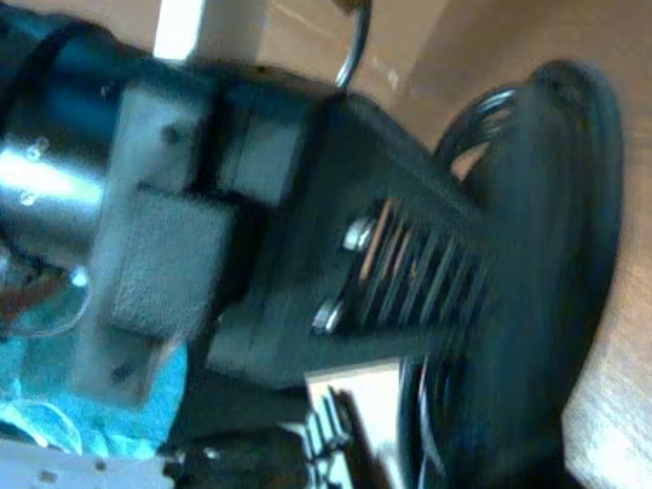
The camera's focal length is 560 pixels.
[request] Estimate how far the surface at (273, 358) lies from the surface at (32, 137) in the physical scene. In mm, please. No need to be exact.
[reply] 65 millimeters
[request] Between the surface at (323, 28) and the surface at (202, 163), which is further from where the shot was taken?
[reply] the surface at (323, 28)
[request] Give an estimate of the distance between the surface at (325, 205) and the surface at (349, 486). In mm, please. No need to be exact.
[reply] 391 millimeters
